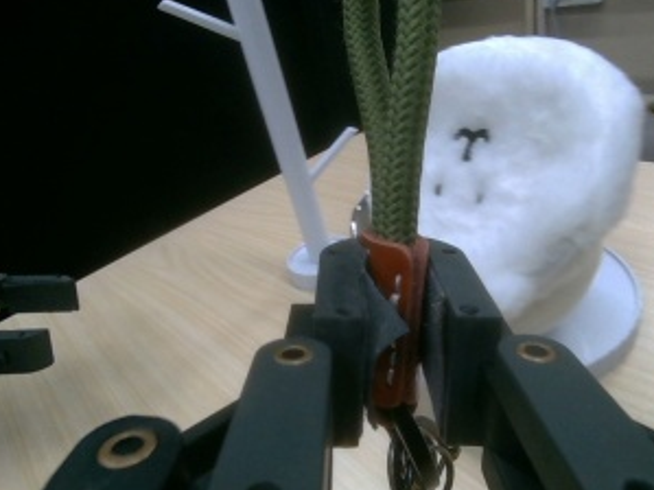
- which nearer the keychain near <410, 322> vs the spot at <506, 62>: The keychain near <410, 322>
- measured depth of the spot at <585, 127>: 175 mm
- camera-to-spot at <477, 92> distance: 220 mm
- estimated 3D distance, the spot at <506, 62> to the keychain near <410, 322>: 163 mm
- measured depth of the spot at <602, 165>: 168 mm
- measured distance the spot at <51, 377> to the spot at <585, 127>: 382 mm
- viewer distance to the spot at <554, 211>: 177 mm
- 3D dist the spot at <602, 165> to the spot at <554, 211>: 23 mm
